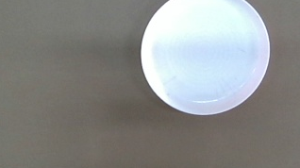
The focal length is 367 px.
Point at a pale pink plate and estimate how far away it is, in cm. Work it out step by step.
Pixel: (205, 52)
Opposite edges: (159, 98), (251, 6)
Size in the image = sqrt((251 - 159)^2 + (98 - 6)^2) = 130 px
True size: about 18.7 cm
Depth = focal length * true size / size in the image = 367 * 18.7 / 130 = 52.8 cm
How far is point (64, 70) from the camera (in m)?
0.55
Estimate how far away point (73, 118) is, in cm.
56.9
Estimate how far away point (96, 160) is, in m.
0.59
